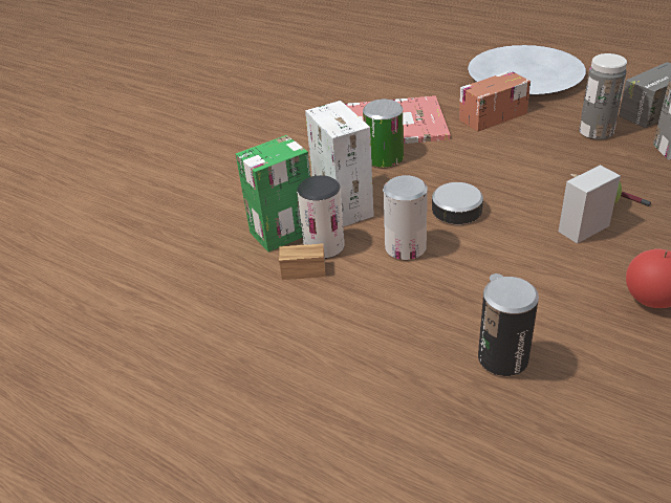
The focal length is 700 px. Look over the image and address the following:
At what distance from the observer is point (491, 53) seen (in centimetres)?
163.8

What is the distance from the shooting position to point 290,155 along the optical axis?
107.3 cm

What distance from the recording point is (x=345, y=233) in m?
1.170

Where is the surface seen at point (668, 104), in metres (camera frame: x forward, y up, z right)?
(1.249, 0.264, 0.596)

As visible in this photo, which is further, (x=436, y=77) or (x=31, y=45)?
(x=31, y=45)

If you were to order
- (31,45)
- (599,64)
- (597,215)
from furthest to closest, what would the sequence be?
(31,45)
(599,64)
(597,215)

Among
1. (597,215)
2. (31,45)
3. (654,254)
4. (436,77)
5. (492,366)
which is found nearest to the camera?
(492,366)

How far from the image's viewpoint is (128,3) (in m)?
2.147

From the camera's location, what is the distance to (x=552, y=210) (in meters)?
1.181

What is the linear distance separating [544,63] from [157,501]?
128.3 centimetres

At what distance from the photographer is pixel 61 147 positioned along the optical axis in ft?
4.815

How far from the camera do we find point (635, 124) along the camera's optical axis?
4.534 ft

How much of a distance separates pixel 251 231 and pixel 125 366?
322 millimetres

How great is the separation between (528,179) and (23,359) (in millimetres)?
882

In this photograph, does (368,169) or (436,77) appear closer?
(368,169)

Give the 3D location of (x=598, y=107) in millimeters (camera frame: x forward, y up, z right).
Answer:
(1299, 269, 489)

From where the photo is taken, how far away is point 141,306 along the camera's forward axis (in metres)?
1.062

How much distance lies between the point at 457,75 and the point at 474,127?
25.2 cm

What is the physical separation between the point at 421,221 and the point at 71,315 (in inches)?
21.67

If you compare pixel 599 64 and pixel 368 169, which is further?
pixel 599 64

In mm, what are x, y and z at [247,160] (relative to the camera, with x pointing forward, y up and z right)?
(1070, 139, -134)

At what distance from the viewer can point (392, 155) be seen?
1.300m

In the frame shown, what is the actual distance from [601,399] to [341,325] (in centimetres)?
35.8
